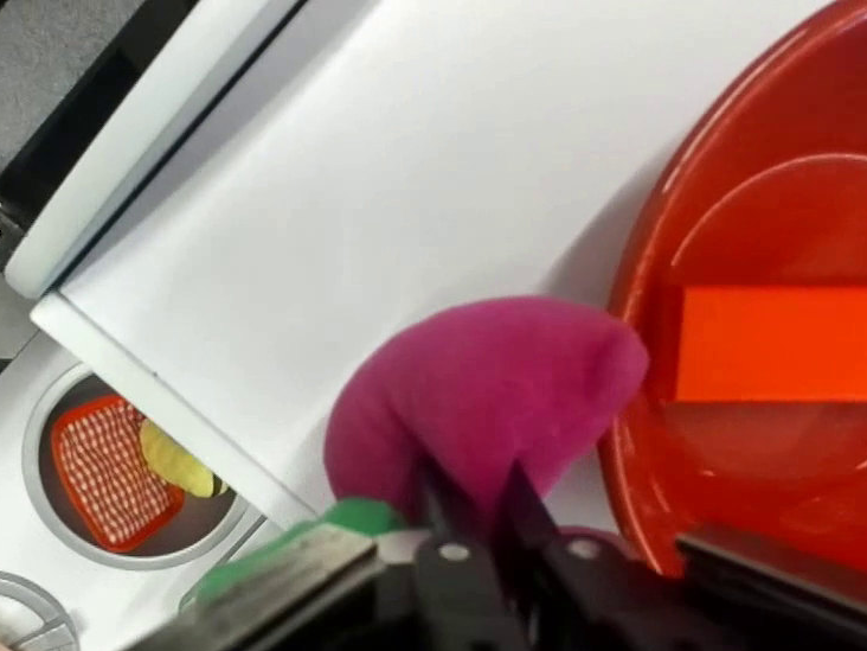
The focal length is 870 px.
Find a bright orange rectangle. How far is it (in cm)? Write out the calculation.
Location: (852, 344)
Opposite edges: (854, 287), (854, 402)
Size in the image = 402 - 287 = 115 px
True size ≈ 2.6 cm
Distance from the camera = focal length · true size / size in the image = 870 · 2.6 / 115 = 19.7 cm
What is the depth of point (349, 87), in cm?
21.0
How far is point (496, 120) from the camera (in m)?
0.214
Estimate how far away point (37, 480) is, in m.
0.614
